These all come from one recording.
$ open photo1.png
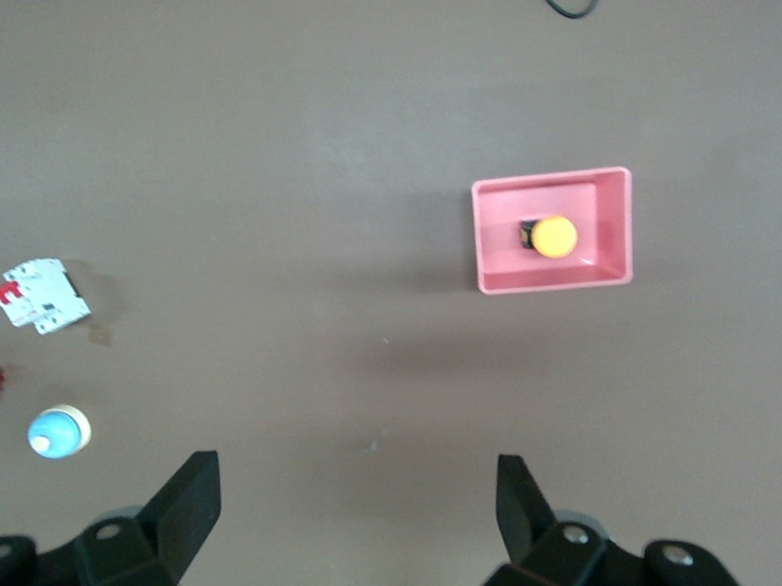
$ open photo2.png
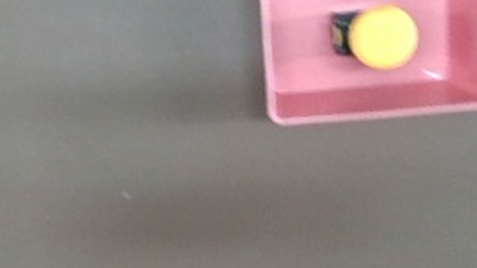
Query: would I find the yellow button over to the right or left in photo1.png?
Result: right
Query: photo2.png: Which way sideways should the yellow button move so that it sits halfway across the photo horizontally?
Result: left
